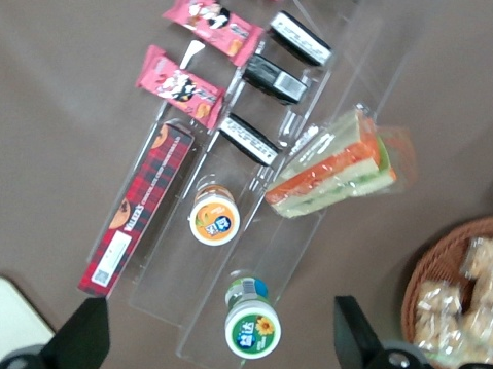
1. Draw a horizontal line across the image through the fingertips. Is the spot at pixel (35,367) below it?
yep
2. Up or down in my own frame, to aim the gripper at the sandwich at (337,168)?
up
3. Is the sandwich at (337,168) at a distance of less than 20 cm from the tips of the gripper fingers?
nope
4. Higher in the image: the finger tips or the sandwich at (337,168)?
the sandwich at (337,168)
